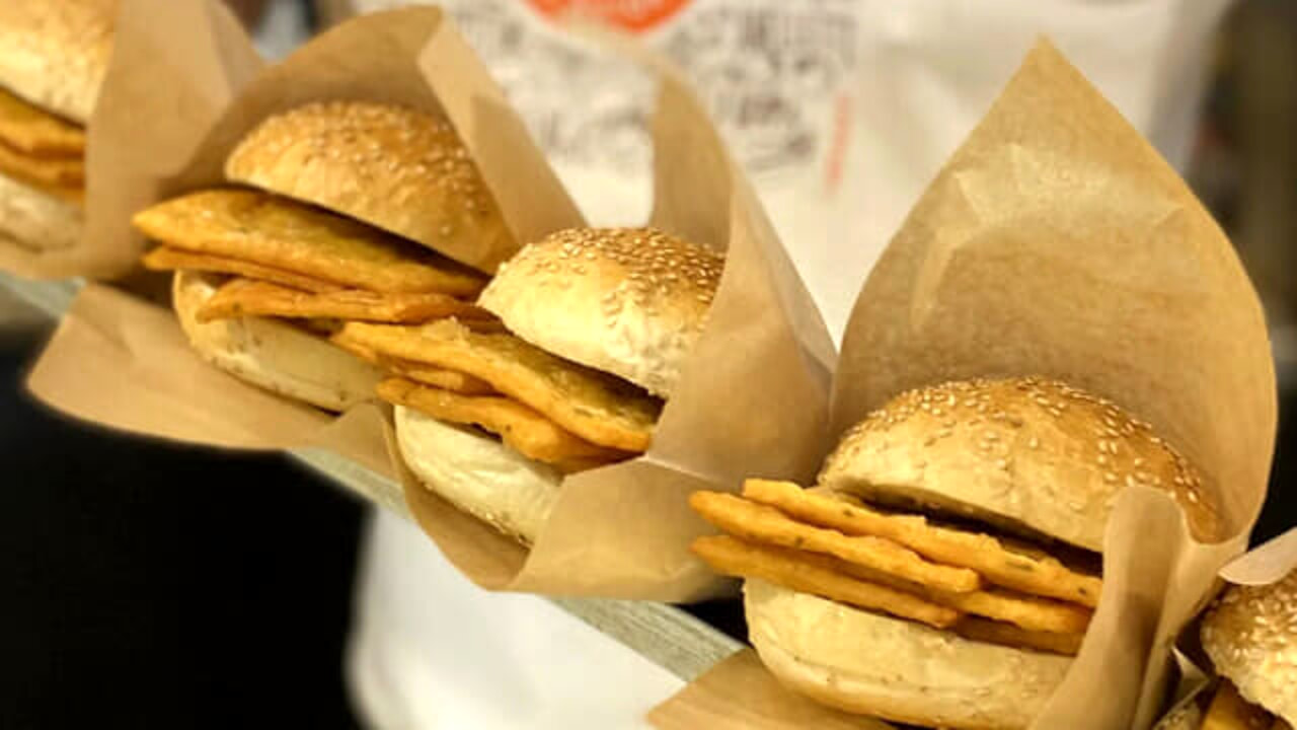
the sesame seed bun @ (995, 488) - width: 11.3 cm
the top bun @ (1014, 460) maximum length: 10.5 cm
